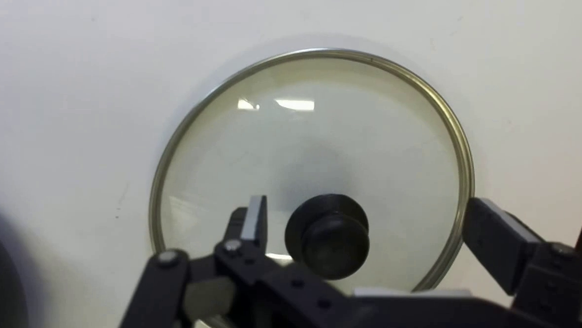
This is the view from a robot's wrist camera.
Operator: I want to know how far the knob at pixel column 333, row 236 is from point column 303, row 319. Roughly is fine.
Robot: 15 centimetres
Operator: Which is farther out, the white round table at pixel column 79, row 113 or point column 549, row 172?
Robot: point column 549, row 172
Operator: Please tell me the depth of the knob at pixel column 333, row 236 as seen from the camera. Roughly is fine.
Robot: 23 centimetres
Operator: Report the point-to-point distance between point column 128, row 70 and the white round table at pixel column 79, row 113. Roughly is fine.
Robot: 4 centimetres
Operator: Given 4 centimetres, is point column 303, row 319 nearer the camera than that? (yes/no)
Robot: no
Operator: From this vantage point, how far off is point column 468, row 182? Roughly is fine.
Robot: 28 centimetres
Operator: What's the depth to point column 155, row 200? Roughly is fine.
Robot: 26 centimetres
Operator: How much distance lies between point column 482, row 158 and point column 155, row 200, point to point? Roughly is fine.
Robot: 25 centimetres
